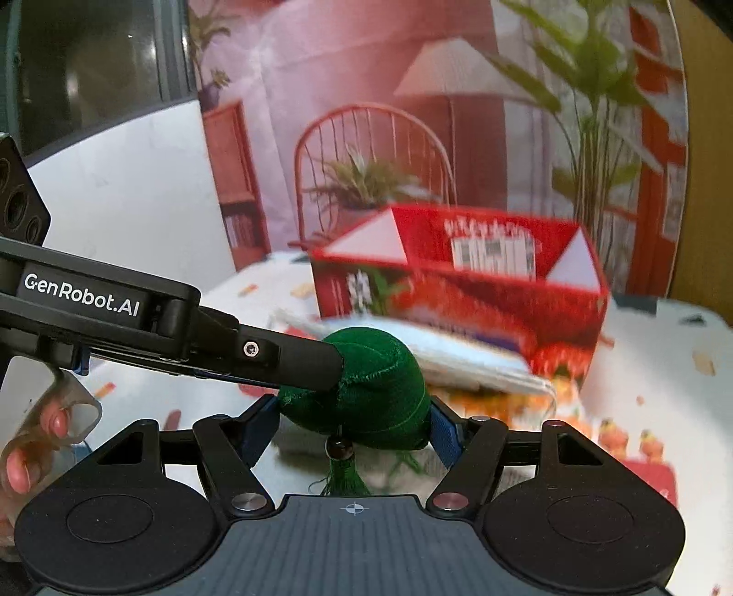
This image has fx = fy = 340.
i need the depth for point 173,264
About 115.9cm
From the camera, how far is point 459,146?
About 63.6cm
Work out how far point 314,487 is from the camera's viewpoint.
About 25.8cm
Give me the range from the camera to point 200,561.
About 3.6cm
please estimate depth for point 260,212
About 95.4cm
Compute the depth of point 527,456 in camera coordinates.
About 7.6cm
